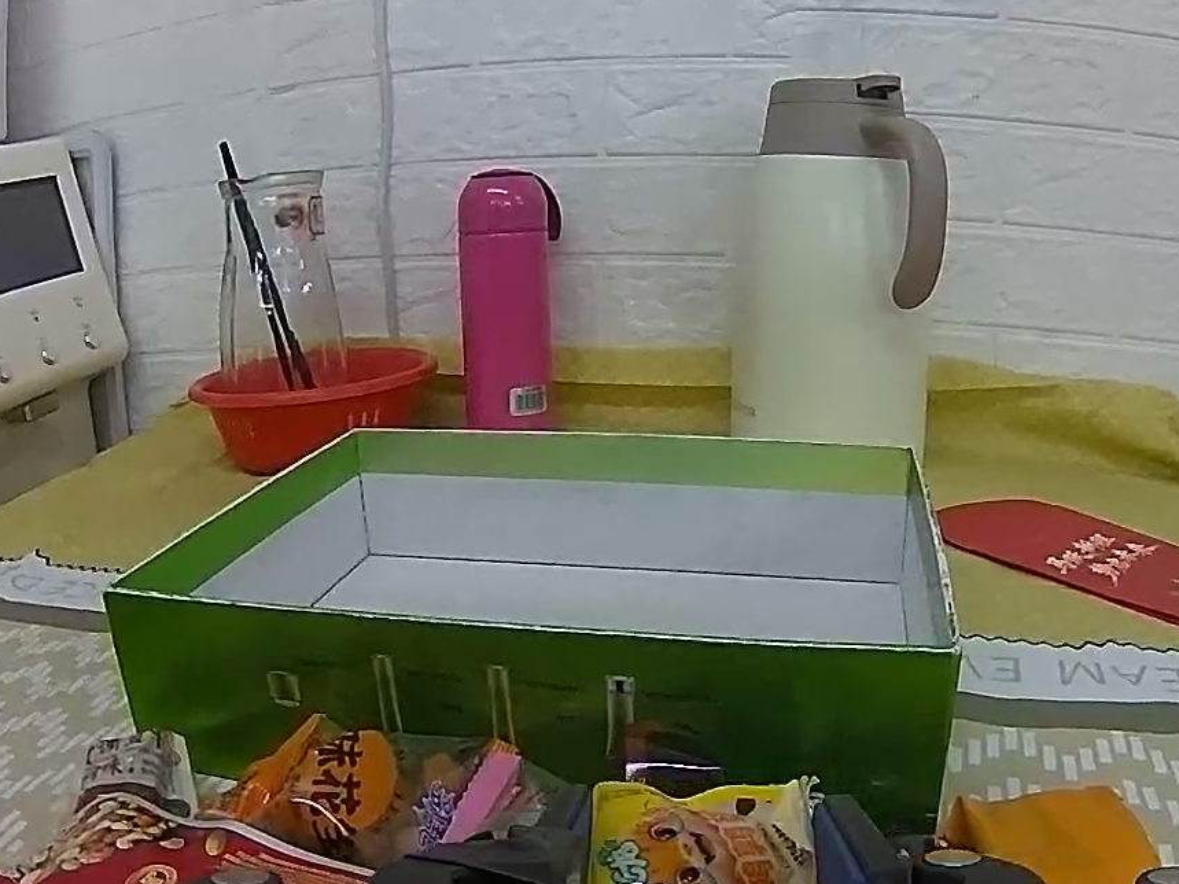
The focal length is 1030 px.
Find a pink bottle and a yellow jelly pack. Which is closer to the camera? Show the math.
Pink bottle: pixel (511, 216), depth: about 66.4 cm
Yellow jelly pack: pixel (708, 879), depth: about 12.9 cm
Compare the depths: 12.9 < 66.4
Closer: yellow jelly pack
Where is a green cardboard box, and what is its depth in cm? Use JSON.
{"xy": [549, 593], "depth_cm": 47.7}
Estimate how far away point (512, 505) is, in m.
0.498
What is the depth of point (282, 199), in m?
0.640
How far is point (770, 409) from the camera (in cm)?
65.6
